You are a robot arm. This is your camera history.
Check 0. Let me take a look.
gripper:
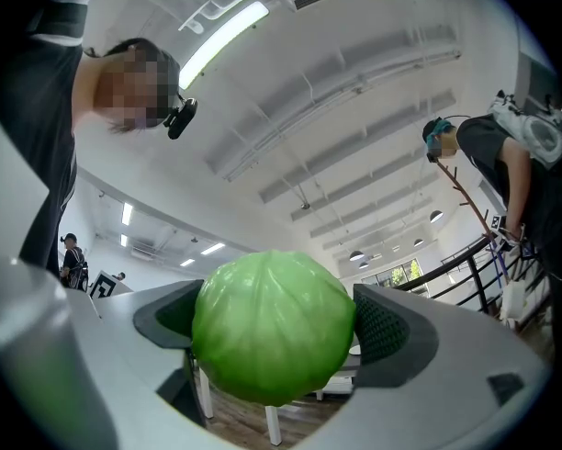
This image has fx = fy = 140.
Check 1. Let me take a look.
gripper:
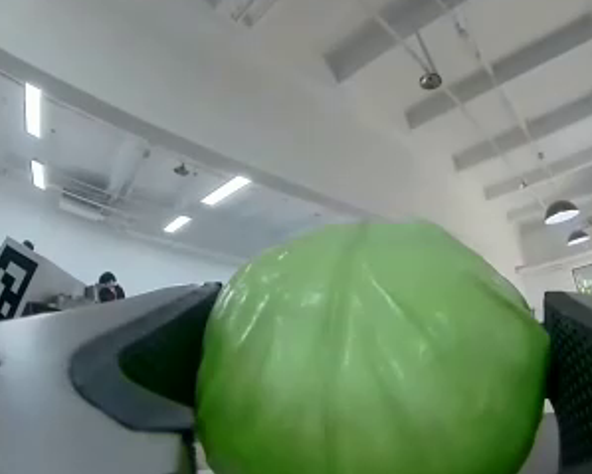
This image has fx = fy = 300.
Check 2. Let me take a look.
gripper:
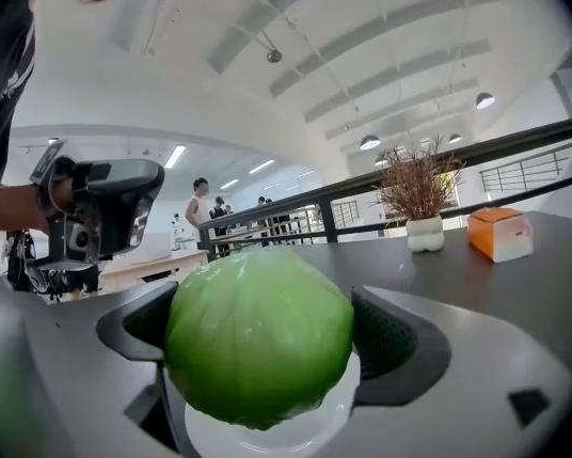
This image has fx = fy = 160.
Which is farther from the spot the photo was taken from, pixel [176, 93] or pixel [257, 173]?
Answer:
pixel [257, 173]
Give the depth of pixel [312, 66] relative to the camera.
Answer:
237 centimeters
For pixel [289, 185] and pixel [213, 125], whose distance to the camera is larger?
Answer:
pixel [289, 185]
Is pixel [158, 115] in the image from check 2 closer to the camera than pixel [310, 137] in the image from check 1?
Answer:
yes
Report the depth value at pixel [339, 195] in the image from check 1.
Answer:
287 centimeters
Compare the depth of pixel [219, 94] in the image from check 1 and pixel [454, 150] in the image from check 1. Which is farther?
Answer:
pixel [454, 150] in the image from check 1
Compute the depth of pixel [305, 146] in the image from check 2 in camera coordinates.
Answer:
421 centimeters
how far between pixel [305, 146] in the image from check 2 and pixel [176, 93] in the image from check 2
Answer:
347 centimeters
